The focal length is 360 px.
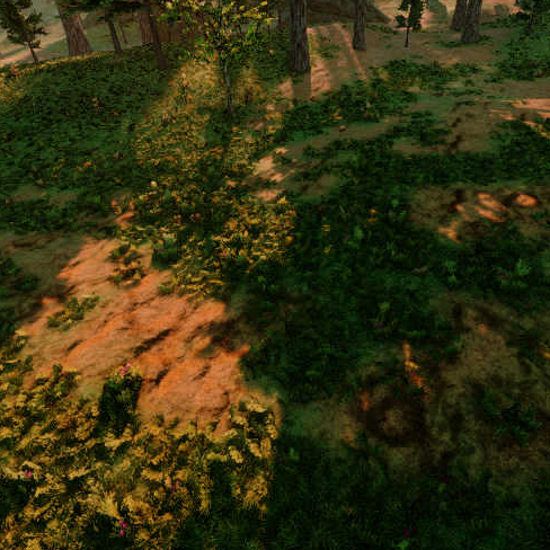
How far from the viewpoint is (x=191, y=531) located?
4.54m

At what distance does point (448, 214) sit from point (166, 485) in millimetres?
8085

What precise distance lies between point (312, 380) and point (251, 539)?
224 centimetres

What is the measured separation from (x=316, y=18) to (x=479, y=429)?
1393 inches

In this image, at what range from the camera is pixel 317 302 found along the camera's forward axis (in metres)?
7.23

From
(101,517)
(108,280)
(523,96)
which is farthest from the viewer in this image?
(523,96)

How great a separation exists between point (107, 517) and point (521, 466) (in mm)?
5233

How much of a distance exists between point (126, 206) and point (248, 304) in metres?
6.83

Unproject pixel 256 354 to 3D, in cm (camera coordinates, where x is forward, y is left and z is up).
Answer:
(641, 33, -136)

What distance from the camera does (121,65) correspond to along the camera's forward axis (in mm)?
20623

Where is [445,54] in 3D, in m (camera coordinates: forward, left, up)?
(22.72, -11.09, 14.38)

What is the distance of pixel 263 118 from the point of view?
1644cm

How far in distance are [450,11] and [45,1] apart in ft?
188

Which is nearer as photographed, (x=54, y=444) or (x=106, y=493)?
(x=106, y=493)

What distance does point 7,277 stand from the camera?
8.91 meters

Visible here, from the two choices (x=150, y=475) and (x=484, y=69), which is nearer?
(x=150, y=475)

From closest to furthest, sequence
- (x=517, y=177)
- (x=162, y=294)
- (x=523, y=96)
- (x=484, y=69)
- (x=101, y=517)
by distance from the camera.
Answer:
(x=101, y=517) < (x=162, y=294) < (x=517, y=177) < (x=523, y=96) < (x=484, y=69)

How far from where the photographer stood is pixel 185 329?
279 inches

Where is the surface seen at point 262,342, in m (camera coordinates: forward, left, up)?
(6.65, 0.25, -1.19)

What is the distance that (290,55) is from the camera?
20.0 m

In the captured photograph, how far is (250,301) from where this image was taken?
294 inches

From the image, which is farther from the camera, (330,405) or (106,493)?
(330,405)

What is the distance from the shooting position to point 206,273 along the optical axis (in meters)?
8.25
